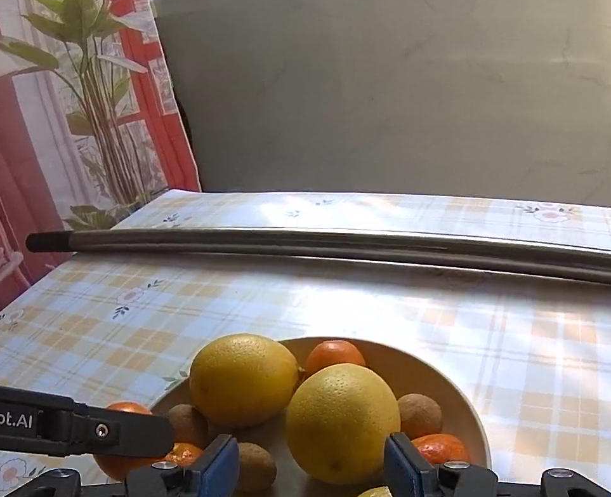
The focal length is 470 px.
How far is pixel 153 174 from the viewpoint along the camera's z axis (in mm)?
1104

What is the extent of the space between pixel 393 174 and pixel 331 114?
29.2cm

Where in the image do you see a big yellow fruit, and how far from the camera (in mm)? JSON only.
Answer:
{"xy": [341, 422], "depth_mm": 200}

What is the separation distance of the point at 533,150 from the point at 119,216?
118.9 cm

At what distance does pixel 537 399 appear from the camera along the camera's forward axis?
0.813ft

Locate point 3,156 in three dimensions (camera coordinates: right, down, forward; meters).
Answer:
(-0.598, -0.211, 0.802)

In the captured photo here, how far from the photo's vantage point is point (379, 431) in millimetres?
199

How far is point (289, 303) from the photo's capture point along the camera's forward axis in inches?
15.52

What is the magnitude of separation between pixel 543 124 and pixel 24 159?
137.2cm

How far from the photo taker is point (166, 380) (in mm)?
331

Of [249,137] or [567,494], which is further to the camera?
[249,137]

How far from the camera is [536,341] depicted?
11.58 inches

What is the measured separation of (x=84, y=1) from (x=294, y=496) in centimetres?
107.6

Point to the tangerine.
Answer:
(123, 463)

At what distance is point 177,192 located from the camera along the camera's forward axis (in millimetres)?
777

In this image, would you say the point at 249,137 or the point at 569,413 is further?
the point at 249,137

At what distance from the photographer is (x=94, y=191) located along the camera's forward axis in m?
0.990

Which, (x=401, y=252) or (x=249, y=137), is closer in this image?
(x=401, y=252)

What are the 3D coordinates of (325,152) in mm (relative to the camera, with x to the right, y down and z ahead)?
(70, -344, 1663)

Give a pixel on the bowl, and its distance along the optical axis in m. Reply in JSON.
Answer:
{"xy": [451, 390], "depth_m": 0.237}
